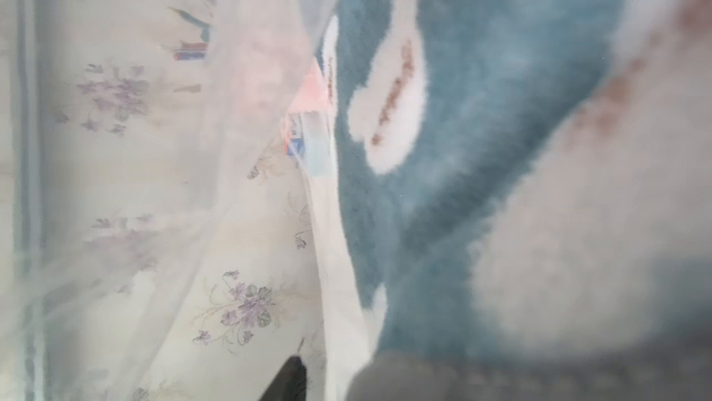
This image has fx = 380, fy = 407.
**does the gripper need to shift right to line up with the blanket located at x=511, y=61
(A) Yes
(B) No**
(A)

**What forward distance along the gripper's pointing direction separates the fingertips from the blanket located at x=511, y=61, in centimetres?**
0.7 centimetres.

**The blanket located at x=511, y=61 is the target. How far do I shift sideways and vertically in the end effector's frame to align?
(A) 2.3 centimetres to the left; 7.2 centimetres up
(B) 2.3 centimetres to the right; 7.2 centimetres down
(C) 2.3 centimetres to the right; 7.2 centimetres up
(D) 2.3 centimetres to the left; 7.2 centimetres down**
(C)

